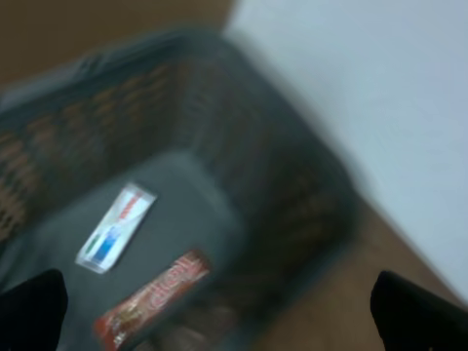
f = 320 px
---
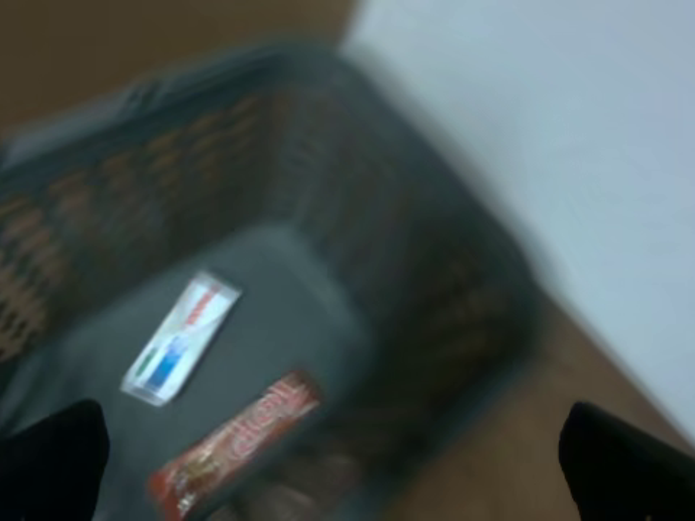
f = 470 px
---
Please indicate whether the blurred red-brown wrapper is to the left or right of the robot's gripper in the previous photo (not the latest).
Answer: left
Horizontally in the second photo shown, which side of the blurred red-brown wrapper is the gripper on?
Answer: right
